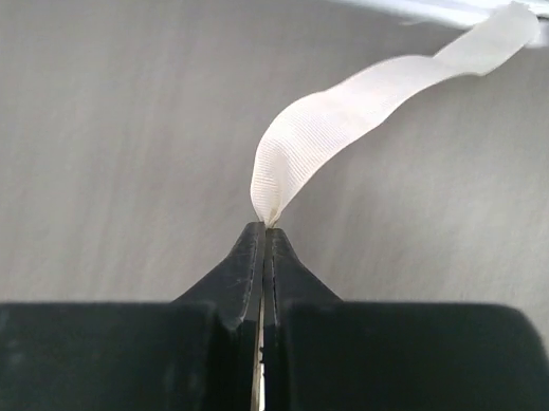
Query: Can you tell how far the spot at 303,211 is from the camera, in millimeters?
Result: 239
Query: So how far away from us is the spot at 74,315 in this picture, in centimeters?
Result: 3.4
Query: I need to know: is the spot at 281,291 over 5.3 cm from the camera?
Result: Yes.
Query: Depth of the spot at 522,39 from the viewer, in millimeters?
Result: 201
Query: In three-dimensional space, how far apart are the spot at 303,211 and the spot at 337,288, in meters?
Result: 0.048
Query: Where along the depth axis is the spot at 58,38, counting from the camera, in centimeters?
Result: 27.1
